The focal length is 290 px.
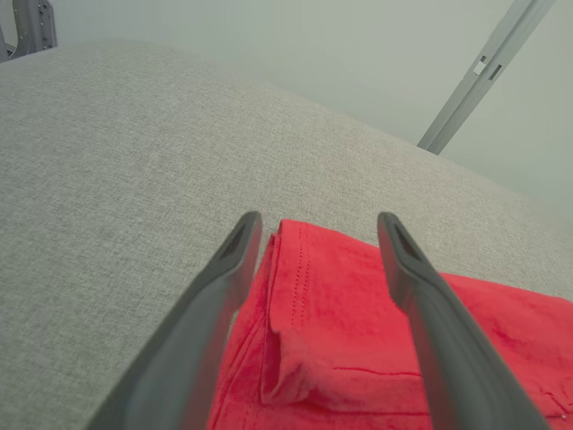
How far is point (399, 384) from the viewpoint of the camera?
156mm

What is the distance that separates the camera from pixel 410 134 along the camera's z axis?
722mm

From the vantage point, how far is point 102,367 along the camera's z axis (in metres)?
0.129

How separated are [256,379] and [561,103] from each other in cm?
84.0

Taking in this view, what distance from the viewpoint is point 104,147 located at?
0.209 meters

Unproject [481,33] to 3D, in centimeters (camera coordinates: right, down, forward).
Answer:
(40.7, -37.9, 55.8)

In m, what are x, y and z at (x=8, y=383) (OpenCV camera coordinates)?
(-0.108, 0.065, 0.117)

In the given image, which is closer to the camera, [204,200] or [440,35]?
[204,200]

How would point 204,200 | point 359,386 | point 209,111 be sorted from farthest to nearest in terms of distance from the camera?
point 209,111
point 204,200
point 359,386

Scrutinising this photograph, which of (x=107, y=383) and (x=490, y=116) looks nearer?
(x=107, y=383)

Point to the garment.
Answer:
(334,311)

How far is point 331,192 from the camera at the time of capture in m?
0.252

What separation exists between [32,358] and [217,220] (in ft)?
0.353

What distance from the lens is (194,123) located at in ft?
0.851

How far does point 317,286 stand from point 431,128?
67.6 centimetres

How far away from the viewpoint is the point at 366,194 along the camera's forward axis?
26.6 centimetres

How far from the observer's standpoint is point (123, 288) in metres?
0.151

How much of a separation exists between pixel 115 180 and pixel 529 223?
445 mm
